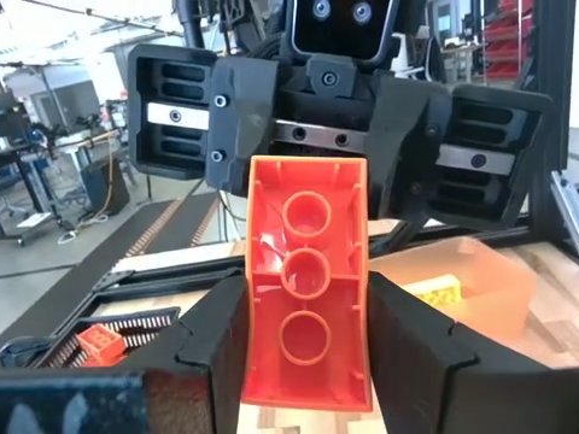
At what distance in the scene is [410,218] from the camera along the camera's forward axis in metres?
0.175

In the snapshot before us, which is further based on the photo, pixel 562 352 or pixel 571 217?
pixel 571 217

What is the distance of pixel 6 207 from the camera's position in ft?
13.925

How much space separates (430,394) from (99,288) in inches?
28.09

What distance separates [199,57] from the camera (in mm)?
175

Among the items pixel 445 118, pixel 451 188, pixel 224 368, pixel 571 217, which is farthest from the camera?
pixel 571 217

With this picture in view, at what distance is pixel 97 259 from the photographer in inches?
119.26

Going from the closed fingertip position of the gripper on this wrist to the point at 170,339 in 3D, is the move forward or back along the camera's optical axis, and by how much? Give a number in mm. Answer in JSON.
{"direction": "back", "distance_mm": 44}

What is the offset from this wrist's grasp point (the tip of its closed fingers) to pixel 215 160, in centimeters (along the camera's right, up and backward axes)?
(-3.8, 4.5, -6.5)

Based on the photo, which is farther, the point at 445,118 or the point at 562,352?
the point at 562,352

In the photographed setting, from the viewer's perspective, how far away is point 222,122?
169 mm

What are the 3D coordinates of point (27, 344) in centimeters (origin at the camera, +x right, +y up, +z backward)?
(-36.7, -17.8, -52.2)

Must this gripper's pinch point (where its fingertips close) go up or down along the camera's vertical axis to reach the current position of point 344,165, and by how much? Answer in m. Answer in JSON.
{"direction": "up", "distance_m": 0.034}

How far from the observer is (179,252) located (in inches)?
31.05

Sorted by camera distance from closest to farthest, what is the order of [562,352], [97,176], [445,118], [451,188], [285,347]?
[285,347] → [445,118] → [451,188] → [562,352] → [97,176]

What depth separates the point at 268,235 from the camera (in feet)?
0.346

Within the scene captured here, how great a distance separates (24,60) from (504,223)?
17.426 ft

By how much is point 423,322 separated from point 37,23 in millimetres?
5309

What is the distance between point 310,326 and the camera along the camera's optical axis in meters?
0.097

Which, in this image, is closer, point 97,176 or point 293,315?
point 293,315

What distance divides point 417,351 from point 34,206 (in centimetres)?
506.7

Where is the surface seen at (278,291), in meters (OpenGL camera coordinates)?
(-0.003, -0.019, -0.100)

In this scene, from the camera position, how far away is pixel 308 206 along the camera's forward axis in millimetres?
105

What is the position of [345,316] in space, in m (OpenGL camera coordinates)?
(0.014, -0.025, -0.098)

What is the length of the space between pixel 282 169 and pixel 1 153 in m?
4.628

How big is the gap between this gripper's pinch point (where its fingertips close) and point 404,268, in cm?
42.7

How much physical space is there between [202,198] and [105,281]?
11.032 ft
